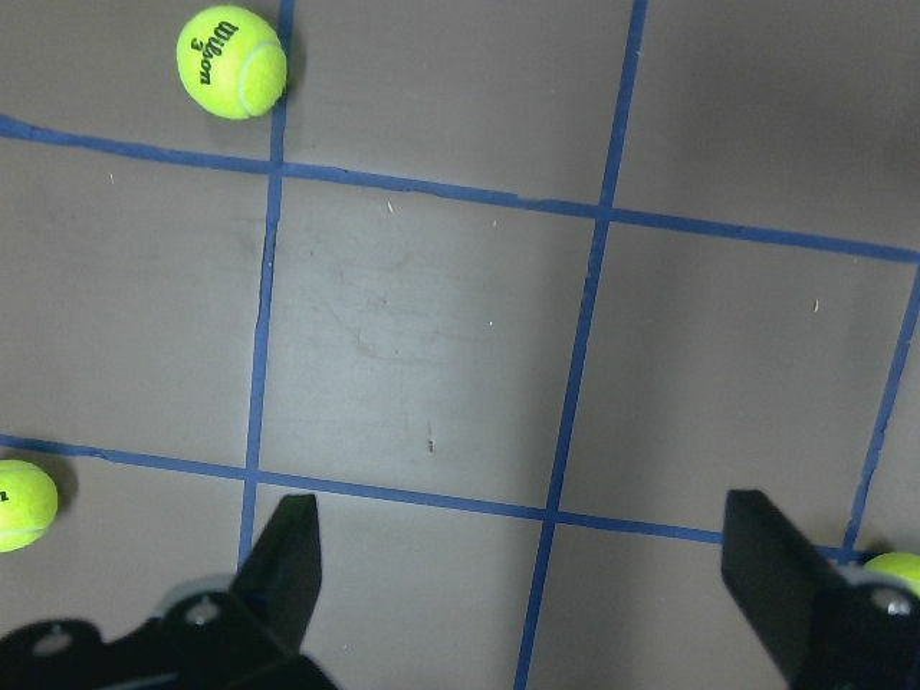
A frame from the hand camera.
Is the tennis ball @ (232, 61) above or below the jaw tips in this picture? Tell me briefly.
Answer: In the picture, the tennis ball @ (232, 61) is above the jaw tips.
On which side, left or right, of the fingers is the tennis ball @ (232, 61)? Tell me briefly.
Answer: Going by the photo, left.
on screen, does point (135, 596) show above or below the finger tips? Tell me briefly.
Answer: Point (135, 596) appears below the finger tips in the camera image.
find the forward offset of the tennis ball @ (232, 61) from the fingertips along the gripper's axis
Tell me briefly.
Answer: The tennis ball @ (232, 61): 27.9 centimetres.
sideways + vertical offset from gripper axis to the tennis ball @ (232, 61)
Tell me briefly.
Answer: It's 16.2 centimetres to the left and 15.4 centimetres up.
